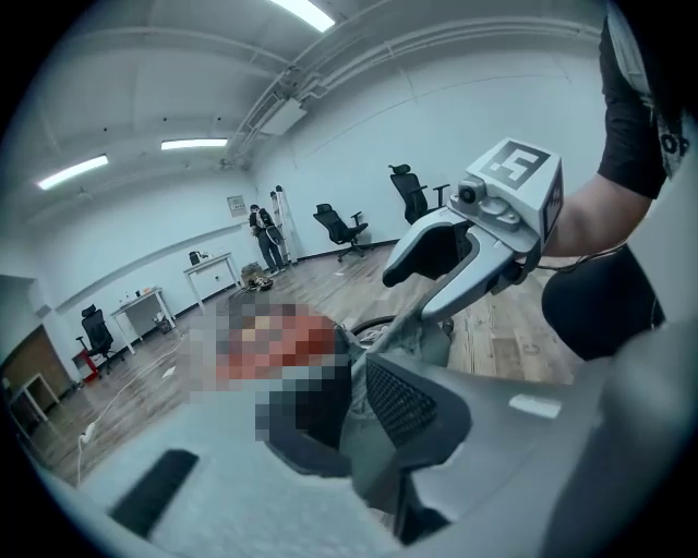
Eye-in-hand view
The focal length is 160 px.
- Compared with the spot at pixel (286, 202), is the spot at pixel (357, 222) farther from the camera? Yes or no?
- no
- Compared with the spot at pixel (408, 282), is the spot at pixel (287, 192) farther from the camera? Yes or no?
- yes
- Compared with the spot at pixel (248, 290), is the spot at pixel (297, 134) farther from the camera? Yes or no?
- yes
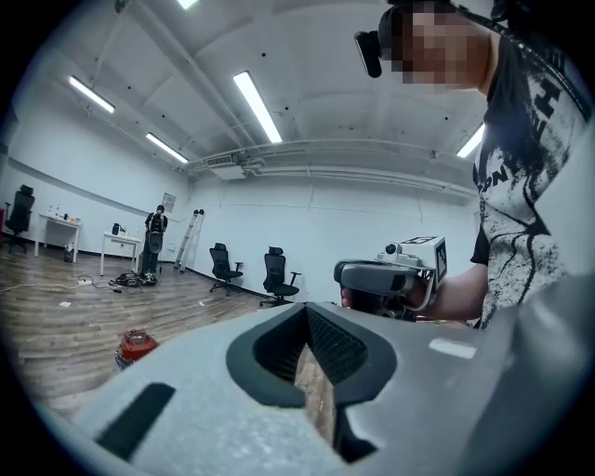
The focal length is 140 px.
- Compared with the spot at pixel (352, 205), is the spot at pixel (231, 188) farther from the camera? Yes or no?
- yes
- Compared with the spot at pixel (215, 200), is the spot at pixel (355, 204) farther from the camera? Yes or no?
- no
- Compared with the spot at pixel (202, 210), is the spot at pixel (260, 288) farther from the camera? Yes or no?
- no
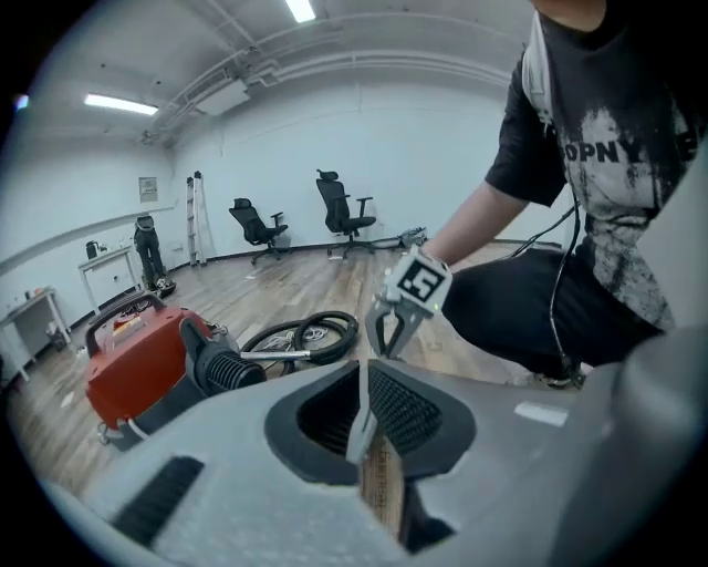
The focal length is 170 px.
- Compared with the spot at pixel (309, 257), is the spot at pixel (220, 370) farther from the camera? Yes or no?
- no
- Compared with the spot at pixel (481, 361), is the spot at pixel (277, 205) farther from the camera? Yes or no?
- yes
